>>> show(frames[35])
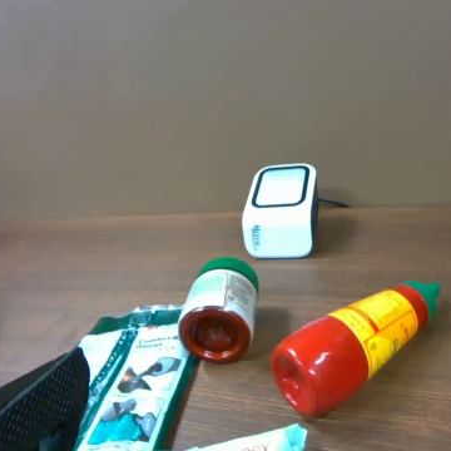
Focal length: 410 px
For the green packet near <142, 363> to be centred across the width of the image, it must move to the right.
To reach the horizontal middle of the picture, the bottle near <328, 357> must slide left.
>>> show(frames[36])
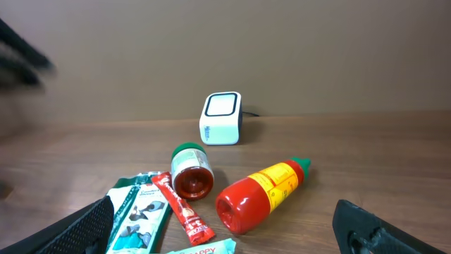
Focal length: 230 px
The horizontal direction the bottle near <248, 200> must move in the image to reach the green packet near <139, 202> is left.
